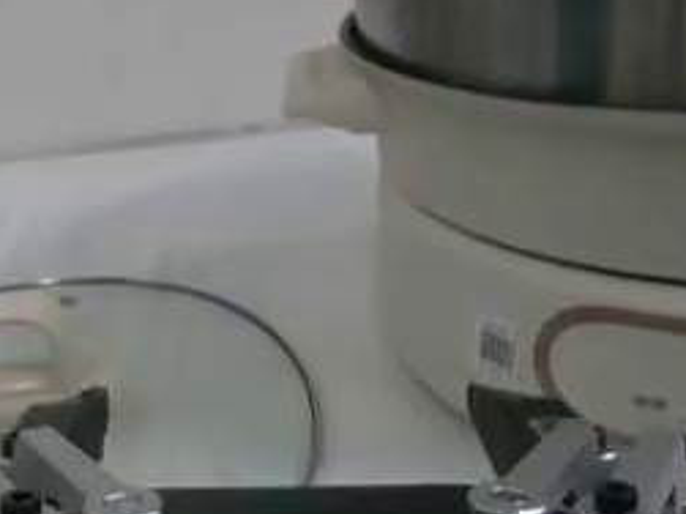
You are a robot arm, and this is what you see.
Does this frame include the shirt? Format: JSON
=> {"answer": false}
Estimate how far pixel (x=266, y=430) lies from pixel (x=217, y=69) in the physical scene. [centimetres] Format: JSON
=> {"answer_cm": 40.0}
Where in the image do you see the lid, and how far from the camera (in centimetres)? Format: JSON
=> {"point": [184, 364], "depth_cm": 42.8}
